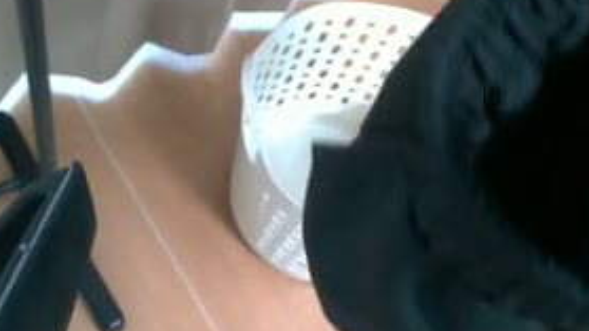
Measured from the camera, point (153, 30) is 1.33 m away.
Comparing point (212, 66) and point (193, 325), the more distant object is point (212, 66).
The distance from the camera to point (281, 270) is 1.23 m.
The straight-line distance between point (193, 325) and point (153, 30) is 0.56 m.
